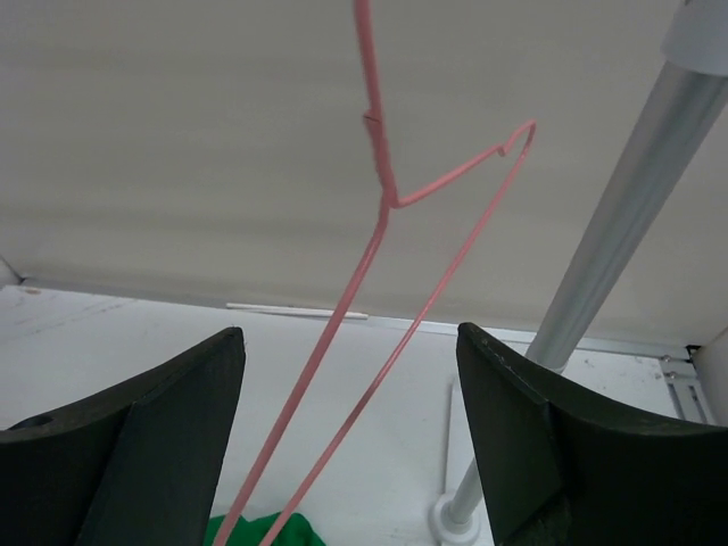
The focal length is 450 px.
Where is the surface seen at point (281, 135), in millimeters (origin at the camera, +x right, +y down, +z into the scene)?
(-99, -165, 526)

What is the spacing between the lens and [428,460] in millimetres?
587

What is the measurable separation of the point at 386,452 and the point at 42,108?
0.604 m

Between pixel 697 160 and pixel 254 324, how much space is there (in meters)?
0.629

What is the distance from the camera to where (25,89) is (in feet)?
1.697

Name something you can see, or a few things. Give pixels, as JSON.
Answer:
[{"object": "thin triangular wire hanger", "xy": [388, 203]}]

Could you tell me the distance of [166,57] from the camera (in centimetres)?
47.0

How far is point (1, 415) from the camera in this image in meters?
0.618

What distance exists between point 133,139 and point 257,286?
287mm

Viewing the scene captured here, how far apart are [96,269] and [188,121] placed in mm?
383

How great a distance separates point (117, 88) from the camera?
504 millimetres

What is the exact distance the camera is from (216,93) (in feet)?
1.625

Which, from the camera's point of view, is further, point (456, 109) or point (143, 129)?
point (143, 129)

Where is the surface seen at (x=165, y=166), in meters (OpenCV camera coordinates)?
(-0.260, -0.142, 0.578)

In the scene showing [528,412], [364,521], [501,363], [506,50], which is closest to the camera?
[528,412]

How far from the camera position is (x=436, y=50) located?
1.427 ft

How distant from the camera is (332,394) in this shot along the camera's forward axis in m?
0.647

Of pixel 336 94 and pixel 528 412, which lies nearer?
pixel 528 412
